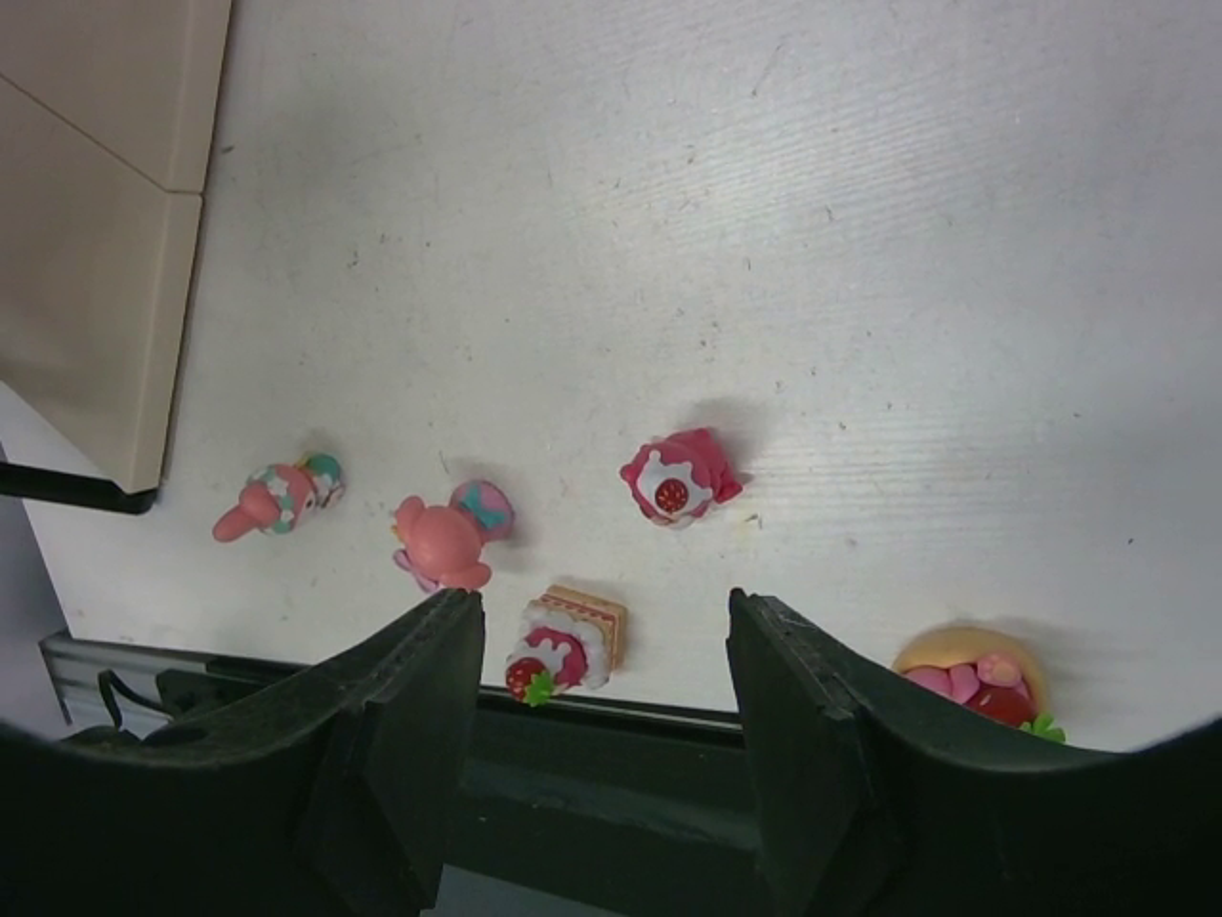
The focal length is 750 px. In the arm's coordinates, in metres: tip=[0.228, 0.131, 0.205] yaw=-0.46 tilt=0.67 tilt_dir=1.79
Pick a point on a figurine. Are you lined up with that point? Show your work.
Figurine: at (443, 539)
Where the gripper would land, going straight down: (810, 347)
Gap right in the picture ≈ -0.163 m
Gap up in the picture ≈ -0.106 m
Picture right, in the arm's axes = (cos(yaw), sin(yaw)) = (cos(-0.46), sin(-0.46)) = (0.896, -0.444)
Picture up, in the arm's axes = (-sin(yaw), cos(yaw)) = (0.444, 0.896)
Move = gap right × picture right + gap up × picture up = -0.163 × (0.896, -0.444) + (-0.106) × (0.444, 0.896) = (-0.193, -0.023) m
New position = tip + move = (0.228, 0.131) + (-0.193, -0.023) = (0.035, 0.108) m
Length of the move = √((-0.193)² + (-0.023)²) = 0.194 m
Lined up (within 0.02 m)? 0.194 ≥ 0.02, so no
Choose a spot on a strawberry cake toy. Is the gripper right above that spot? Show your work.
Strawberry cake toy: at (680, 476)
Where the gripper would land, going straight down: (810, 347)
Gap right in the picture ≈ -0.036 m
Gap up in the picture ≈ -0.046 m
Picture right, in the arm's axes = (cos(yaw), sin(yaw)) = (cos(-0.46), sin(-0.46)) = (0.896, -0.444)
Picture up, in the arm's axes = (-sin(yaw), cos(yaw)) = (0.444, 0.896)
Move = gap right × picture right + gap up × picture up = -0.036 × (0.896, -0.444) + (-0.046) × (0.444, 0.896) = (-0.053, -0.025) m
New position = tip + move = (0.228, 0.131) + (-0.053, -0.025) = (0.175, 0.106) m
Length of the move = √((-0.053)² + (-0.025)²) = 0.059 m
Lined up (within 0.02 m)? 0.059 ≥ 0.02, so no
